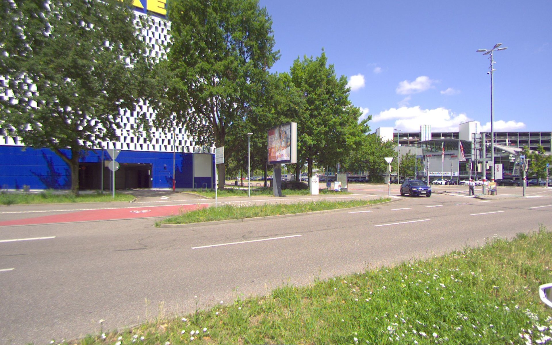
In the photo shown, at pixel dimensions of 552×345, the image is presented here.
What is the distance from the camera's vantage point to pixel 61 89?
15.7 meters

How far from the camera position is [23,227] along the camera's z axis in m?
9.13

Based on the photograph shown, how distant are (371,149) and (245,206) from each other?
66043 mm

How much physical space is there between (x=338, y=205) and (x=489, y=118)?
962 inches

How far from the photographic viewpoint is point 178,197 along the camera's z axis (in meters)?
18.7

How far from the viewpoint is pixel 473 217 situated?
410 inches

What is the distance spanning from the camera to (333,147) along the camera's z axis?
102 ft

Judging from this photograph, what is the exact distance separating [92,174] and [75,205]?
2888 cm

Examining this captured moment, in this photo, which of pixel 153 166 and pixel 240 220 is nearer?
pixel 240 220

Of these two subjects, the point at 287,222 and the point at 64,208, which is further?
the point at 64,208

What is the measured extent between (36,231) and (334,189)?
2361 centimetres

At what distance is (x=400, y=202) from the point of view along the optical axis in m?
17.8

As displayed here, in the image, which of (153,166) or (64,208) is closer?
(64,208)

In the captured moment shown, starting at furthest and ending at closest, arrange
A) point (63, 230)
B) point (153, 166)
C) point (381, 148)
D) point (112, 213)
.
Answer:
point (381, 148)
point (153, 166)
point (112, 213)
point (63, 230)

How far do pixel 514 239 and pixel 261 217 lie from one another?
7.87 meters

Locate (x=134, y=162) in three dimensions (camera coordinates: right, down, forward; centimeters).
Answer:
(-1943, -154, 3839)

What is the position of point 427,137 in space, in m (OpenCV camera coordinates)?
(41.91, -9.95, 79.65)

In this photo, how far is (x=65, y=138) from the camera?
20347 millimetres

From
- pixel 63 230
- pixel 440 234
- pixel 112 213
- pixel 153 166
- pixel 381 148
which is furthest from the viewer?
pixel 381 148

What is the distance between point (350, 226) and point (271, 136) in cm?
1496

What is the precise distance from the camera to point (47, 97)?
15.5m

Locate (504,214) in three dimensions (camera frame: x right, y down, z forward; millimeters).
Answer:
(8917, 1526, 11121)

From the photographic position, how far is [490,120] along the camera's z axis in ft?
94.1
